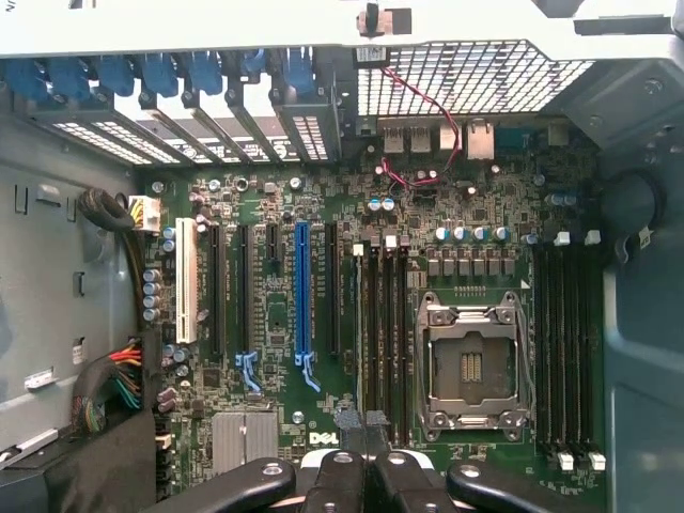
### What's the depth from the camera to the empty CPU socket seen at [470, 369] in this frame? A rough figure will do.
29 centimeters

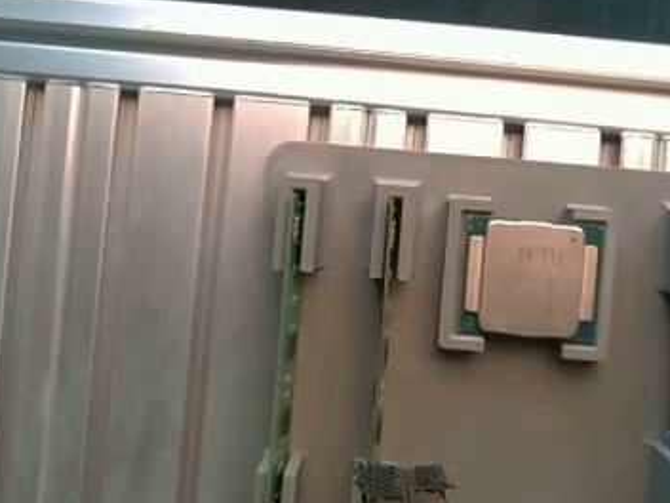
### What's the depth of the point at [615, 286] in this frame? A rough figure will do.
30 centimeters

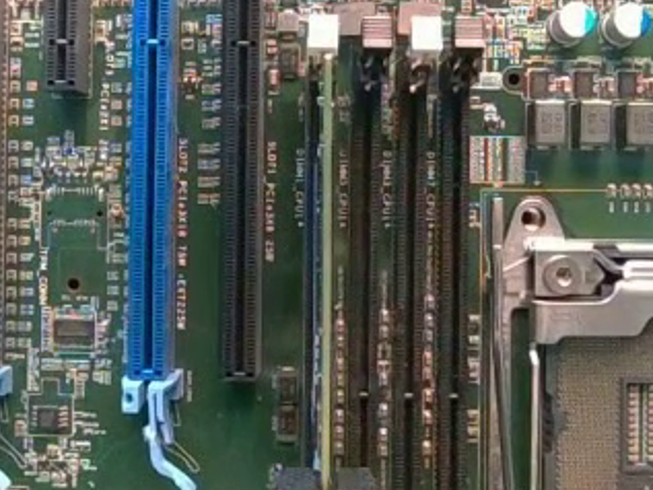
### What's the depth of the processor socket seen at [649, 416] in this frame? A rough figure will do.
20 centimeters

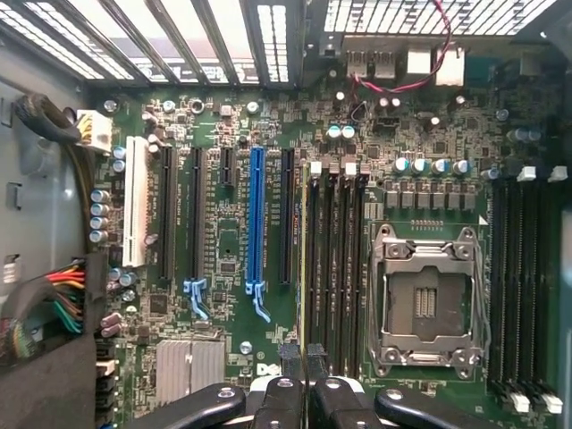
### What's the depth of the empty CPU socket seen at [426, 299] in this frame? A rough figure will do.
24 centimeters

